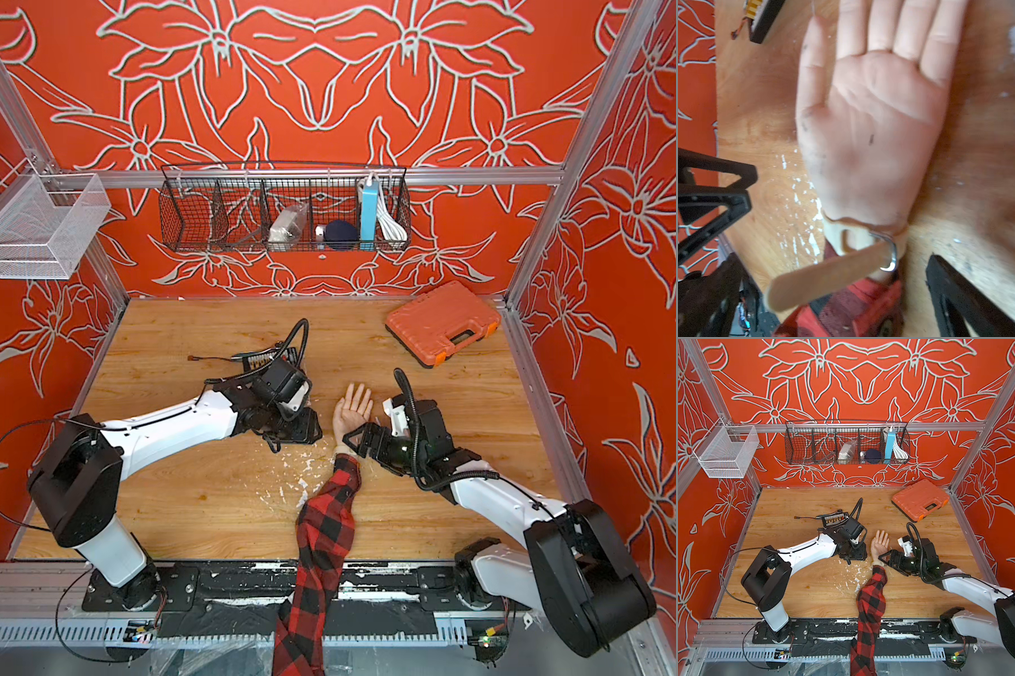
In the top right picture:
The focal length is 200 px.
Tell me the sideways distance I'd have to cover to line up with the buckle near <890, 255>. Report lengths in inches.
Right: 1.2 inches.
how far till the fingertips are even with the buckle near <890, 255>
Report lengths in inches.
0.6 inches.
